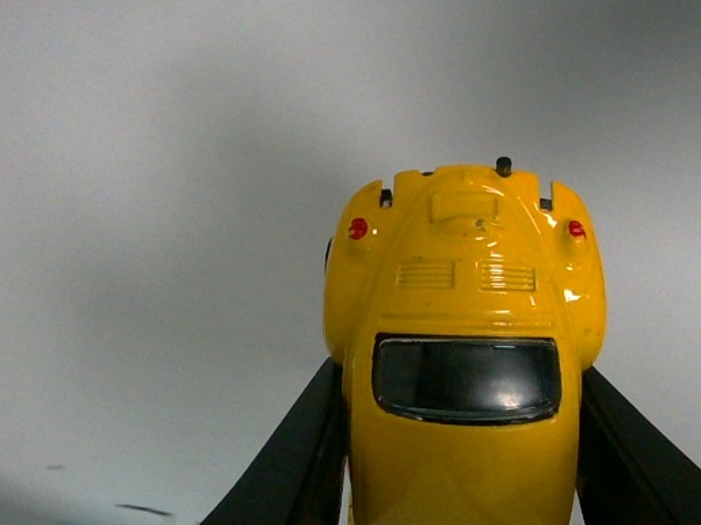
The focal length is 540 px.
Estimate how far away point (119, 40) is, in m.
0.317
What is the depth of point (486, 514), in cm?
7.4
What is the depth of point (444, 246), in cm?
7.9
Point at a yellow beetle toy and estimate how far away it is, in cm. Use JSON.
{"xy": [465, 362], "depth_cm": 7.5}
